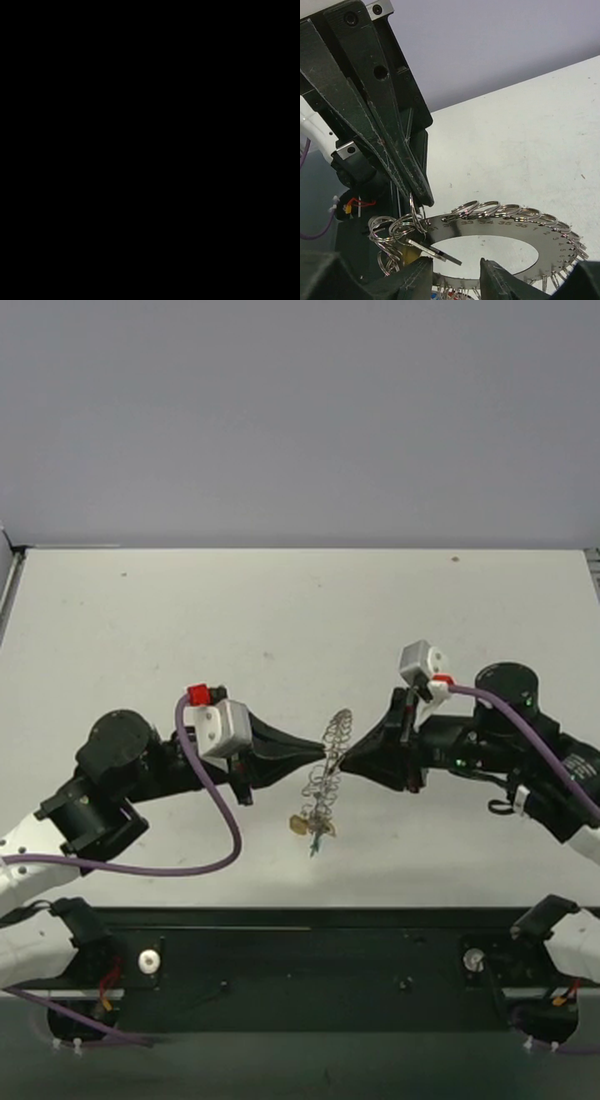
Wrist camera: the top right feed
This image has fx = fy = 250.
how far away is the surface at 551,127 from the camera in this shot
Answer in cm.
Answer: 57 centimetres.
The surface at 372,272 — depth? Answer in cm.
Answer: 42 centimetres.
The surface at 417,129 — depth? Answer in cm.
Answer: 18 centimetres.
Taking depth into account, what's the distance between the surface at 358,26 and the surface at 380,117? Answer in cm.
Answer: 5 centimetres.
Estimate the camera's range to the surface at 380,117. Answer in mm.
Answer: 129 millimetres.
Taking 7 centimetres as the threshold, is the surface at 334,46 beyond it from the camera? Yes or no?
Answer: Yes.
